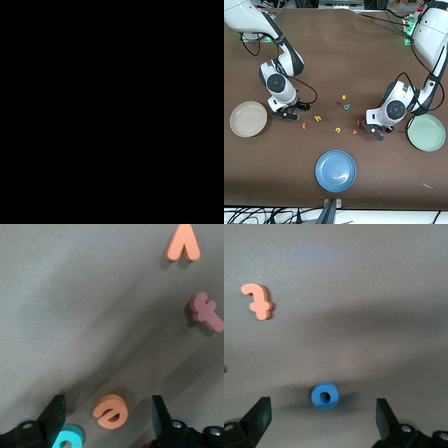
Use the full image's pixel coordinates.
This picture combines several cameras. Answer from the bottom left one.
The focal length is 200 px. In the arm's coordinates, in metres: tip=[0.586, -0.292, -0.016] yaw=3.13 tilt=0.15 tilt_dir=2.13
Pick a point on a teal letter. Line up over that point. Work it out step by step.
Teal letter: at (69, 439)
Spot straight below the gripper: (108, 403)
Error right in the picture ≈ -0.031 m
Error up in the picture ≈ -0.018 m
Picture right, in the arm's axes = (cos(yaw), sin(yaw)) = (cos(3.13), sin(3.13)) = (-1.000, 0.012)
Picture up, in the arm's axes = (-sin(yaw), cos(yaw)) = (-0.012, -1.000)
Move = error right · picture right + error up · picture up = -0.031 · (-1.000, 0.012) + (-0.018) · (-0.012, -1.000) = (0.031, 0.018) m
Goal = tip + move = (0.586, -0.292) + (0.031, 0.018) = (0.617, -0.274) m
Length of the move = √(0.031² + 0.018²) = 0.036 m
Lined up before moving (within 0.02 m)? 0.036 ≥ 0.02, so no
